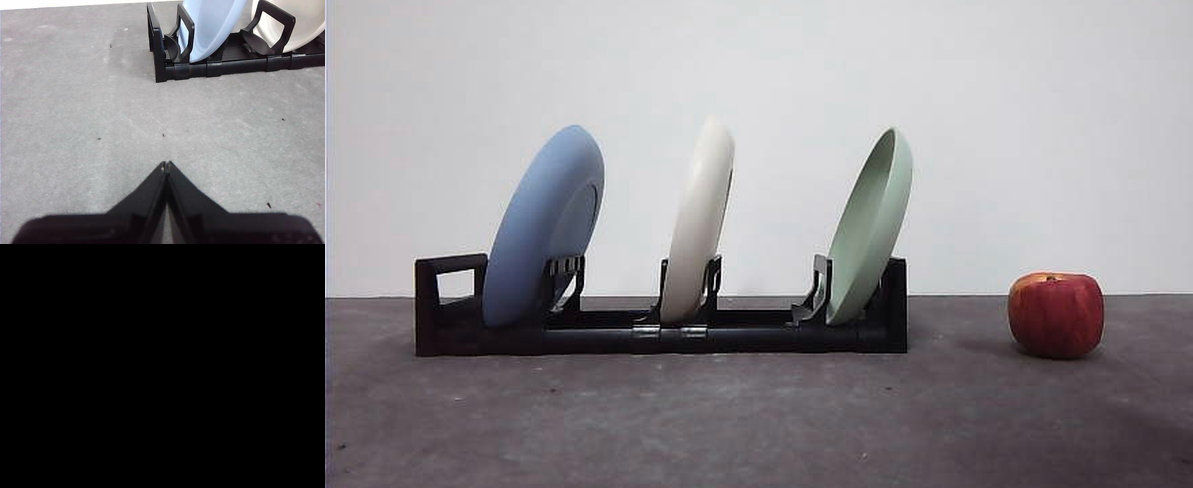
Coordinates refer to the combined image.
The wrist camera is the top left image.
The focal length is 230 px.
Operator: the move, not forward, that aims the claw at the yellow plate @ (305, 20)? In millimeters, please.
Robot: right: 209 mm; up: 93 mm
Operator: To point the jaws dead-on at the blue plate @ (213, 25), how much should they move horizontally and vertically in the gripper's own frame? In millimeters, please.
Robot: right: 69 mm; up: 85 mm
Operator: How far away along the pointing direction is the blue plate @ (213, 25) from the gripper fingertips? In millimeters, please.
Robot: 266 mm
